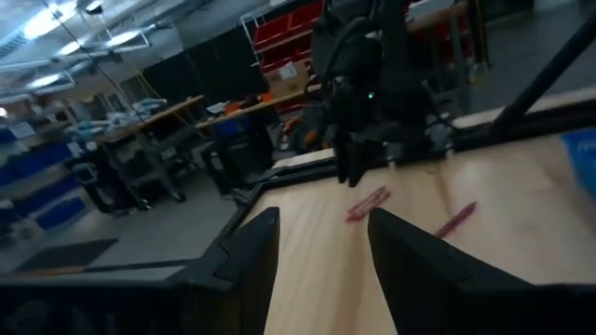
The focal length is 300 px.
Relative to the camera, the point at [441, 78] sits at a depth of 117.6 inches.
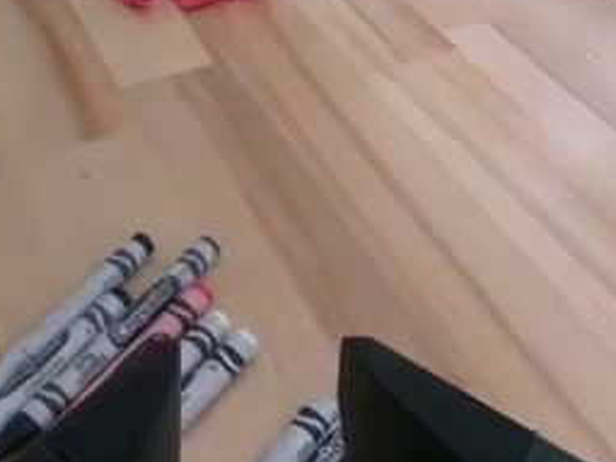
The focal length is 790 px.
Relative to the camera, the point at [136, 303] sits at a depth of 9.0 inches.
